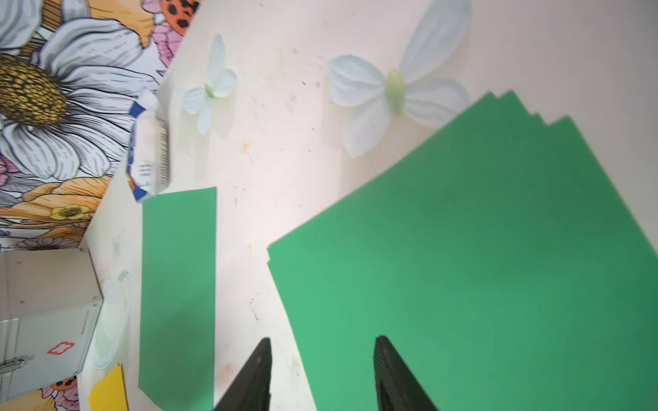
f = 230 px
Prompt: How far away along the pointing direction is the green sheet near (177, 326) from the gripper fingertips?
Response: 165 mm.

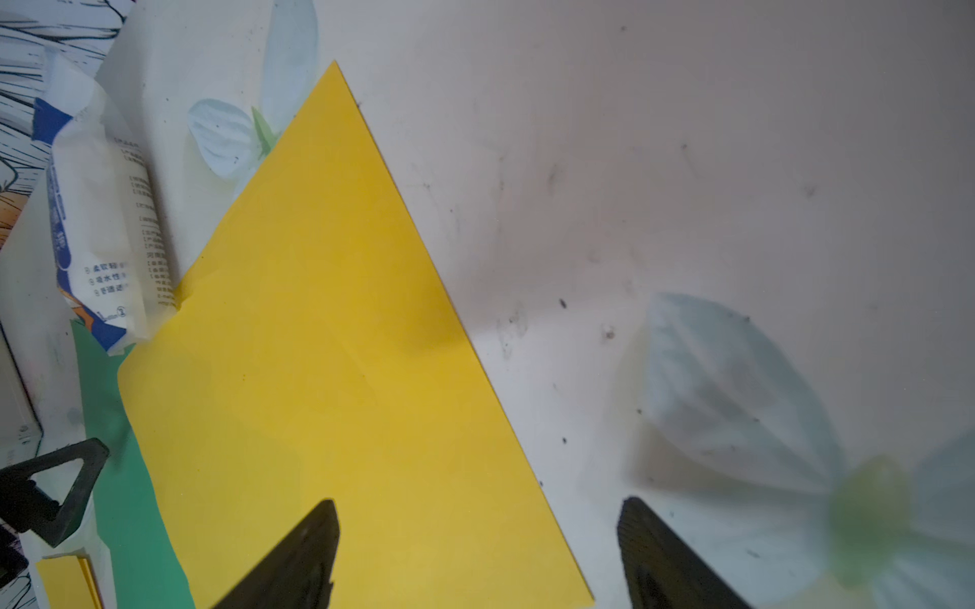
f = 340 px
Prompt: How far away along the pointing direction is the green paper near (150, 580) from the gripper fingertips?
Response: 115 mm.

